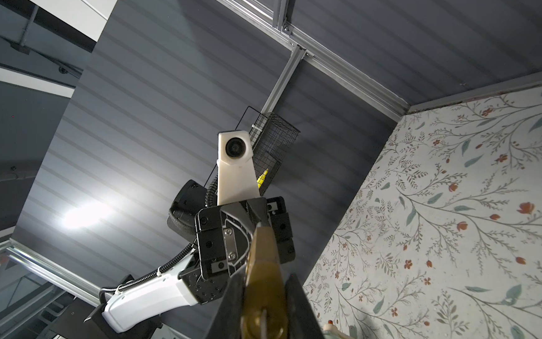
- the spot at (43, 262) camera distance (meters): 0.689
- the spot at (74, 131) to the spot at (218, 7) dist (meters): 0.591
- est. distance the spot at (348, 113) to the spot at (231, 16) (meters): 0.474
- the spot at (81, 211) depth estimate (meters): 0.685
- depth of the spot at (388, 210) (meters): 0.500
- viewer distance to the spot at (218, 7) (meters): 0.647
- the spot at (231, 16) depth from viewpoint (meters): 0.651
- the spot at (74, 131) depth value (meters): 0.657
